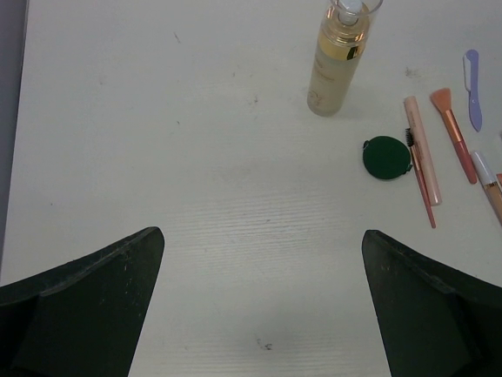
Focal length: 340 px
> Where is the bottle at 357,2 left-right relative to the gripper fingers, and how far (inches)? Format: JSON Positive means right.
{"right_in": 2.6}
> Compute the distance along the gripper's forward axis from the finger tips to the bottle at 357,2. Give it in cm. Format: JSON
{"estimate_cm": 19.0}
